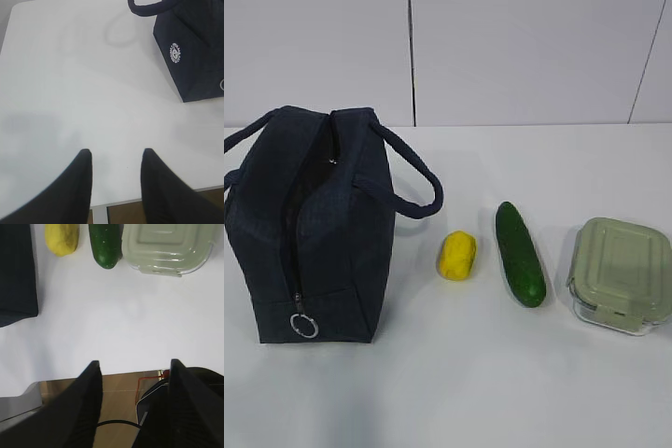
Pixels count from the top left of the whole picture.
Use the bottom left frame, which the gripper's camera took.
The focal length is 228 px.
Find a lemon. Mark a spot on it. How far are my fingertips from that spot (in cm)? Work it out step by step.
Where the fingertips would meet: pixel (133, 375), depth: about 12.1 cm
Lemon: pixel (61, 239), depth: about 35.0 cm
Ahead = object depth - fingertip depth = 35.0 - 12.1 = 22.9 cm
Right of the fingertips: about -11.1 cm
Down from the fingertips: about -16.0 cm
Distance = sqrt(ahead^2 + right^2 + down^2) = sqrt(22.9^2 + (-11.1)^2 + (-16.0)^2) = 30.1 cm
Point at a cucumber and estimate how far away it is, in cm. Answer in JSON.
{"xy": [105, 244], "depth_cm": 30.3}
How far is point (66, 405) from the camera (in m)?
0.079
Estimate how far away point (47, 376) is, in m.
0.422
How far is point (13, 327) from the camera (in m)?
0.470
